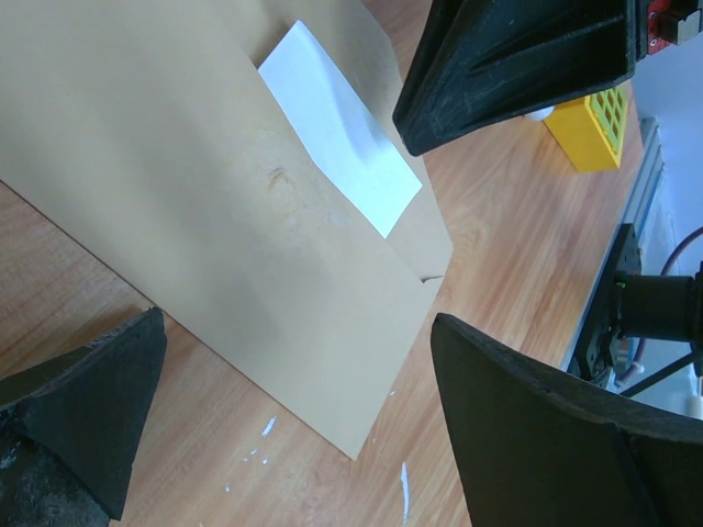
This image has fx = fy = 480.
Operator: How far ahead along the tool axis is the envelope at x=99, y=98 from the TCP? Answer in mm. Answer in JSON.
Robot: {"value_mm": 46}
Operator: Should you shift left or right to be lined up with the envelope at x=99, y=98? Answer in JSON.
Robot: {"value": "left"}
